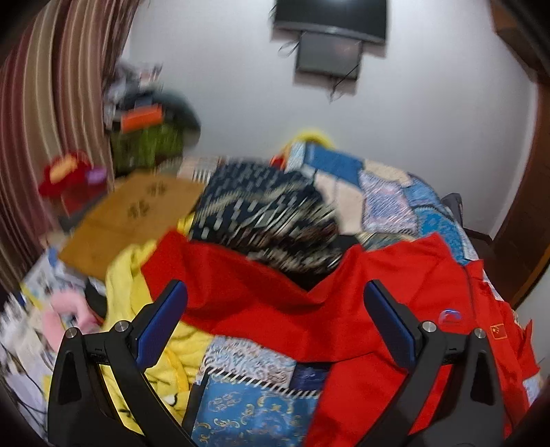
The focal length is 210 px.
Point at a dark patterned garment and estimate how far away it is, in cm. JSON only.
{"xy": [268, 215], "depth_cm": 26.2}
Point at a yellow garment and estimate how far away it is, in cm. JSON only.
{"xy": [171, 378], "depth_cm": 18.3}
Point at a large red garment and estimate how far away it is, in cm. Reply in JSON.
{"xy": [237, 297], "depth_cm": 27.4}
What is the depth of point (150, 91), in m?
0.978
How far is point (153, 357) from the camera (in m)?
0.064
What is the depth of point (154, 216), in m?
0.532
